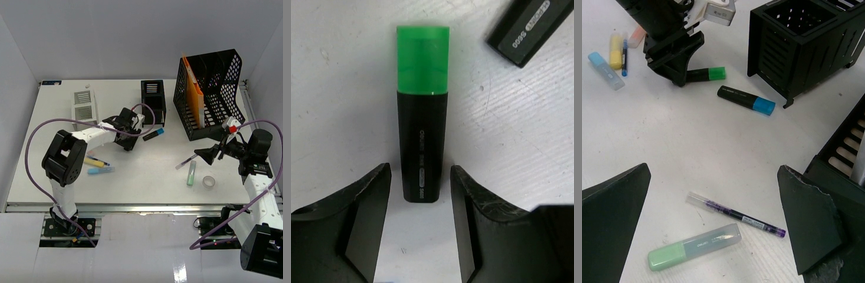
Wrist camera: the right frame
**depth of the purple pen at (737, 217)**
roughly 310 mm

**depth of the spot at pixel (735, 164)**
roughly 357 mm

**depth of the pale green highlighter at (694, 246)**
roughly 284 mm

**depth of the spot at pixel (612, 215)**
roughly 101 mm

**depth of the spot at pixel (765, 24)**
roughly 344 mm

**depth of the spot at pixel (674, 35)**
roughly 340 mm

